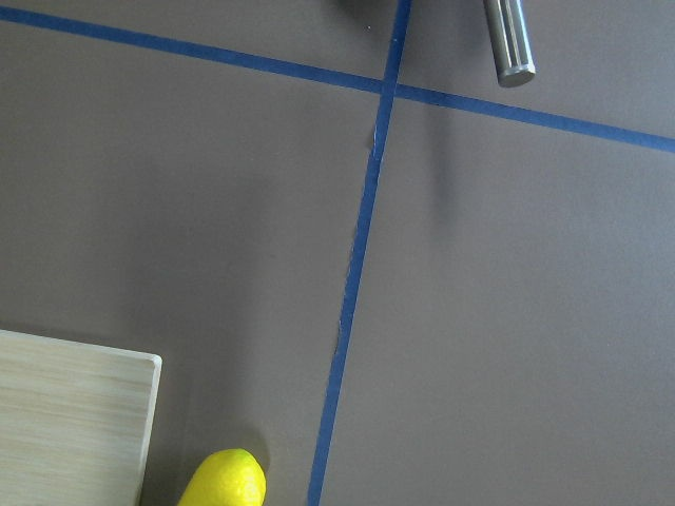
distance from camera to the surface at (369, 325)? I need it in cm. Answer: Depth: 37.2 centimeters.
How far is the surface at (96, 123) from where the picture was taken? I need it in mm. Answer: Around 359 millimeters.
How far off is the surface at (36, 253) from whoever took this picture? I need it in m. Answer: Around 0.358 meters.
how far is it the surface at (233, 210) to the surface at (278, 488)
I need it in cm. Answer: Roughly 21.3 centimeters in a straight line.
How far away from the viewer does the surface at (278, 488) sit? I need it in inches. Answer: I'd estimate 14.6 inches.
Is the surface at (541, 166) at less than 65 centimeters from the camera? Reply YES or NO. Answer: YES
